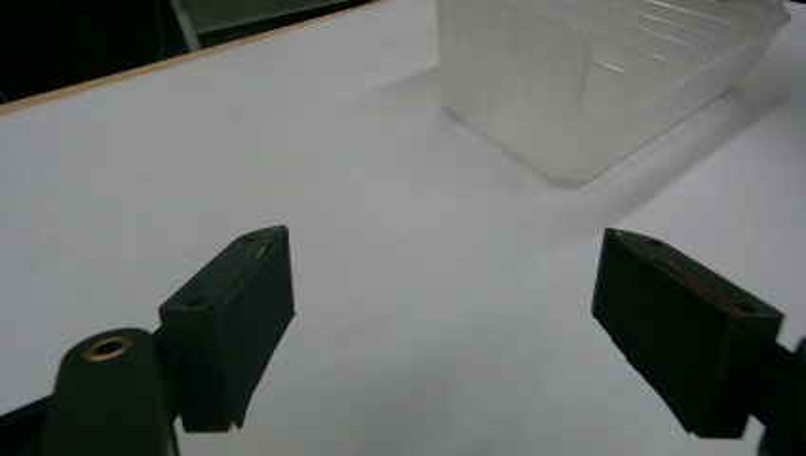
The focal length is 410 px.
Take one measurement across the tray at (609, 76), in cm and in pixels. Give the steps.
Actual size: about 20.3 cm
Opposite edges: (441, 91), (723, 91)
Size in pixels = 723 - 441 = 282 px
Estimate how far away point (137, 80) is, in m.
0.357
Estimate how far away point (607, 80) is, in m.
0.221
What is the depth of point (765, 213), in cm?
23.1
